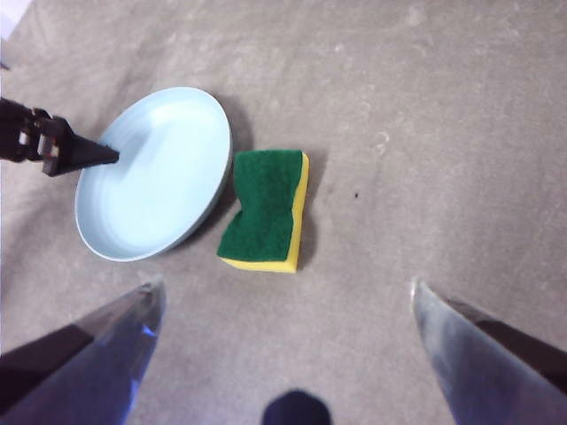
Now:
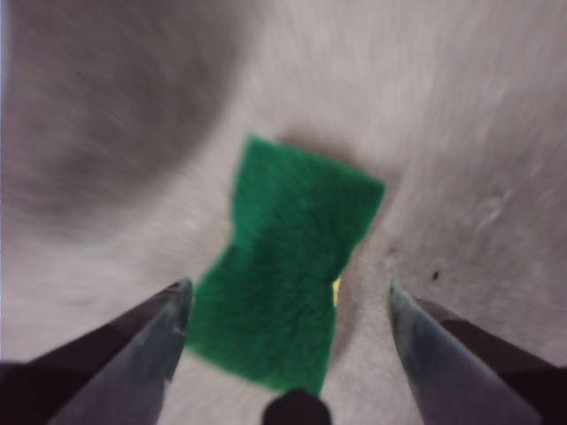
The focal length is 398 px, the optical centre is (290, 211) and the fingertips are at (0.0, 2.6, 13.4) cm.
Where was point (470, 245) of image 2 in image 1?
[372, 173]
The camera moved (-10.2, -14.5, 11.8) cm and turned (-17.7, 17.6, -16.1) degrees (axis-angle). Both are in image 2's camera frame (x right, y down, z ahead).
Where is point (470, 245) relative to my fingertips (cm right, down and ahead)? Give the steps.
In image 1: (372, 173)
Lens distortion: small
With the camera's turn undone = (372, 173) rotated by (17.7, -17.6, 16.1) degrees = (276, 53)
Parallax in x = 276 - 470 = -194 px
Pixels from centre = 276 - 290 = -14 px
Depth = (focal length * move right - pixels from centre * move ahead) / parallax = (398 * (-10.2) - (-14) * 11.8) / (-194) = (-4059.6 - (-165.2)) / (-194) = -3894.4 / (-194) = 20.1 cm
Right of the camera = (x - centre x) * depth / focal length = (470 - 290) * 20.1 / 398 = 9.1 cm
Down from the camera = (y - centre y) * depth / focal length = (245 - 211) * 20.1 / 398 = 1.7 cm
From the fingertips = (right, down, depth) - fingertips = (9.1, 1.7, 20.1) - (0.0, 2.6, 13.4) = (9.1, -0.9, 6.7) cm
Would the fingertips close on that exact spot? no
